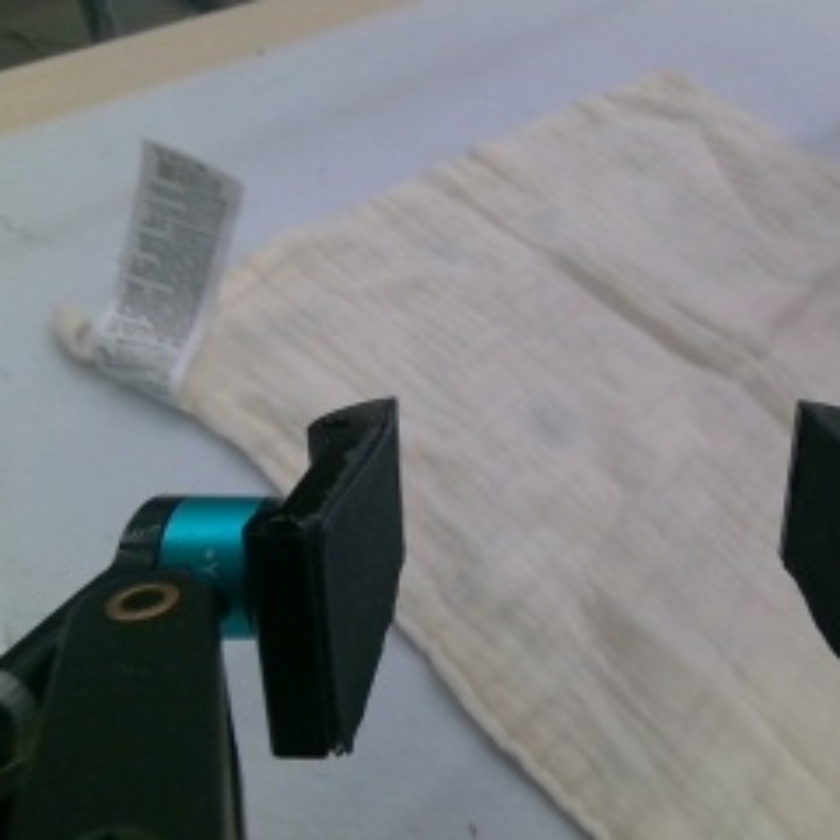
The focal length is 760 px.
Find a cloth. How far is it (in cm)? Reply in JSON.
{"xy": [656, 330], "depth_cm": 27.9}
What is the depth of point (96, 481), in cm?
21.2
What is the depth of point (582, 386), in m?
0.257
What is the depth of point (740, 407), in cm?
26.1
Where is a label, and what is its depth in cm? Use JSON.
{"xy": [169, 264], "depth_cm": 23.6}
